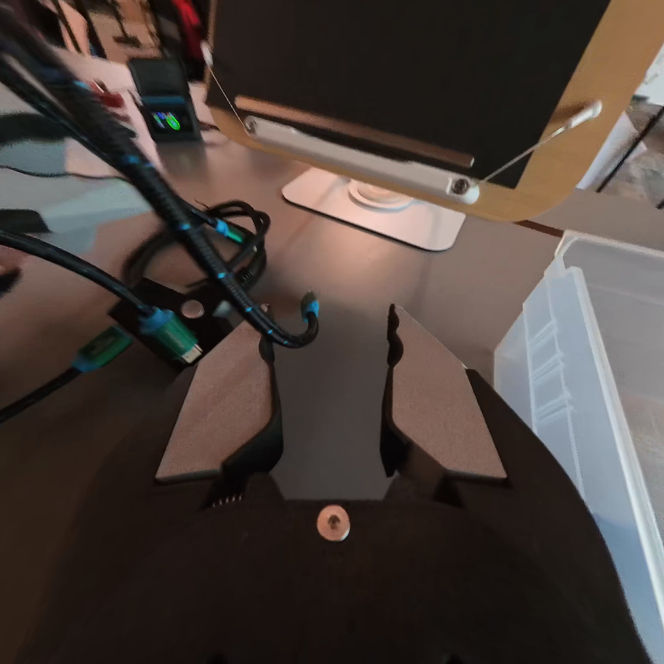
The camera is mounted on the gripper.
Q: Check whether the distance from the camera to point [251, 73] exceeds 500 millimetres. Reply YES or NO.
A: NO.
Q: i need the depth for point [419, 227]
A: 33.4 centimetres.
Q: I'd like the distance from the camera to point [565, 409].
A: 11.8 centimetres.
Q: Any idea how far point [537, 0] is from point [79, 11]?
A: 484.1 centimetres.
